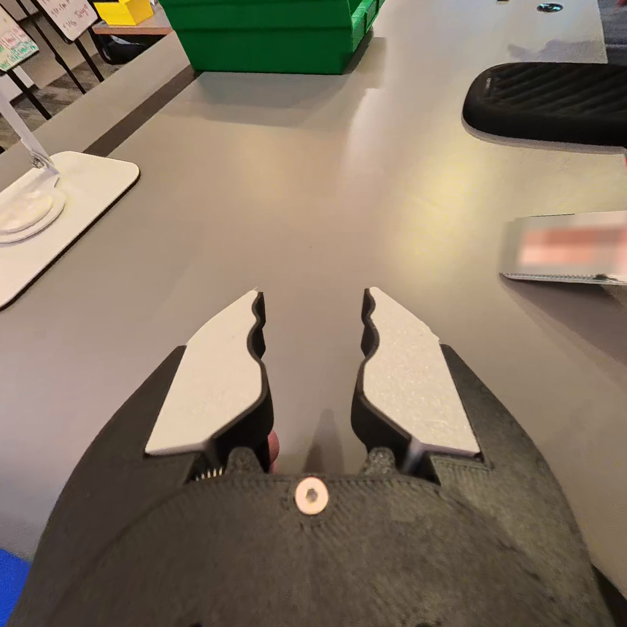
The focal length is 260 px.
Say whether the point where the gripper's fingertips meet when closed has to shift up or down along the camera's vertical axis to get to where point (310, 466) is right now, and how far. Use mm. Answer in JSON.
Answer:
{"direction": "down", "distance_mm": 102}

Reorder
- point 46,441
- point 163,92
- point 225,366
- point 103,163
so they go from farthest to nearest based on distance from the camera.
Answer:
point 163,92 → point 103,163 → point 46,441 → point 225,366

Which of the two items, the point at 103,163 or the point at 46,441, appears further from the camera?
the point at 103,163

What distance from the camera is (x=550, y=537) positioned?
0.047 m

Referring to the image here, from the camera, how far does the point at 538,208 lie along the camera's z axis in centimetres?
22.7

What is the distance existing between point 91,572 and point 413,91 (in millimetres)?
473

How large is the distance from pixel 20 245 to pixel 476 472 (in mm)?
420

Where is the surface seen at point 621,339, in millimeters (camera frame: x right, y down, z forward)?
(198, 16, 169)

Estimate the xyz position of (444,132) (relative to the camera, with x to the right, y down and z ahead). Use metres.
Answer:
(0.146, -0.202, 0.293)

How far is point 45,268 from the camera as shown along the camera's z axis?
0.261 meters

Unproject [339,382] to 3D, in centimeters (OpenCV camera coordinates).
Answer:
(1.8, 4.6, 17.7)

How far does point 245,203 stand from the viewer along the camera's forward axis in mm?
275

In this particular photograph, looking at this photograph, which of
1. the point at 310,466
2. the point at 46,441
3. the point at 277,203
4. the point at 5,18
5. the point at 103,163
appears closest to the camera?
the point at 310,466

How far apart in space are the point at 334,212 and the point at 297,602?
25.8 cm

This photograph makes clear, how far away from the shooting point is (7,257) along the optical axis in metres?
0.269

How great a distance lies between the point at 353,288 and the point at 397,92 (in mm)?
311

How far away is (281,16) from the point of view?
0.345 m

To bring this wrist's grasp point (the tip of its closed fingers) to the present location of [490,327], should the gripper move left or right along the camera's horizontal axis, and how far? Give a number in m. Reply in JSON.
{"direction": "right", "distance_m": 0.123}

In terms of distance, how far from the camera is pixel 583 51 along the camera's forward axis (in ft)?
1.110

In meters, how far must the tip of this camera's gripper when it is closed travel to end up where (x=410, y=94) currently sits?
0.357

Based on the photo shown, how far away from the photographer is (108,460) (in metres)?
0.058

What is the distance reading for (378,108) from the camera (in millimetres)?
332

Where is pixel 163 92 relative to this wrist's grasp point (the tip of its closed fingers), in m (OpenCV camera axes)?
(-0.243, -0.346, 0.282)

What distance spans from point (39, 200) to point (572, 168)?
1.830ft

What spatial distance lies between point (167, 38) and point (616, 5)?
4.840 meters

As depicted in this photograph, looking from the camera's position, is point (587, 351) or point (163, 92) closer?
point (587, 351)

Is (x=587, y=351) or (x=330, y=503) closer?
(x=330, y=503)
